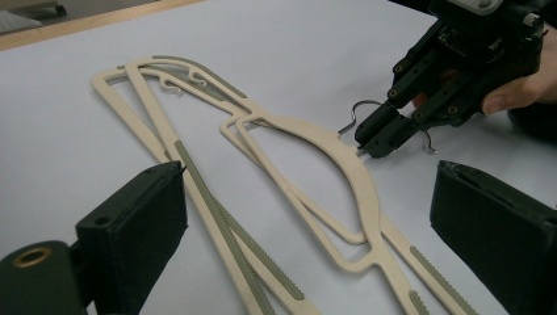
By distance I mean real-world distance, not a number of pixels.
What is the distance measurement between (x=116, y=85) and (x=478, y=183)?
1.029 ft

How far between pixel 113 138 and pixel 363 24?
37.9cm

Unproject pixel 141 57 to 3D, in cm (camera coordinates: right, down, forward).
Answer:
(-15.9, -11.6, 32.8)

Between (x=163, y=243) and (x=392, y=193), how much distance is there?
18.0 centimetres

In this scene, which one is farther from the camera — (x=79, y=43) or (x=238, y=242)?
(x=79, y=43)

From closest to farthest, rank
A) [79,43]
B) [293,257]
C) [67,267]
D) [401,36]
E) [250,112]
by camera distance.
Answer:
1. [67,267]
2. [293,257]
3. [250,112]
4. [79,43]
5. [401,36]

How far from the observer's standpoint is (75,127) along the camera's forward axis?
0.242m

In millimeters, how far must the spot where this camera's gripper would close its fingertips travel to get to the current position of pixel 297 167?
116

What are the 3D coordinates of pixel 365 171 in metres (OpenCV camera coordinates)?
(0.068, 0.011, 0.224)

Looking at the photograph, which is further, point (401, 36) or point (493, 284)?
point (401, 36)

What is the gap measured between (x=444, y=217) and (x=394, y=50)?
347 millimetres

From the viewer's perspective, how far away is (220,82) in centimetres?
29.6

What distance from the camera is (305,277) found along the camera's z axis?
170 mm

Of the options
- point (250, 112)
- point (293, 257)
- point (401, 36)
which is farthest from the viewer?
point (401, 36)

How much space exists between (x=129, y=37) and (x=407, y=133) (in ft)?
1.133

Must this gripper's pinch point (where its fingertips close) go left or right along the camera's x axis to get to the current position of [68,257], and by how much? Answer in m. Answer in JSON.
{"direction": "left", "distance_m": 0.053}

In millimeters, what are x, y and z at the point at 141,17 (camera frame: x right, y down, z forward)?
(-194, -197, 398)

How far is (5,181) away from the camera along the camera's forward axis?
20.1cm

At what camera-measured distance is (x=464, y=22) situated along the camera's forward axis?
0.626ft

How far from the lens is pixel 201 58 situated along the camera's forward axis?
333mm

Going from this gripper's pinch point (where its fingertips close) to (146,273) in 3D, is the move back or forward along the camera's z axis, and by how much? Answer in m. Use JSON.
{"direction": "back", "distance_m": 0.041}

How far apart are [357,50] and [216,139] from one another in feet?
0.783

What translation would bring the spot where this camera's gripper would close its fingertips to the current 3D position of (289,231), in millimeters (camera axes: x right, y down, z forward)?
(-2, 42, 76)

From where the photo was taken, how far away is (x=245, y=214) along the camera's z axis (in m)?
0.196

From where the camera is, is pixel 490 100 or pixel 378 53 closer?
pixel 490 100

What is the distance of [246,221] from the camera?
0.193 meters

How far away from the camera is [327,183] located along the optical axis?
0.722ft
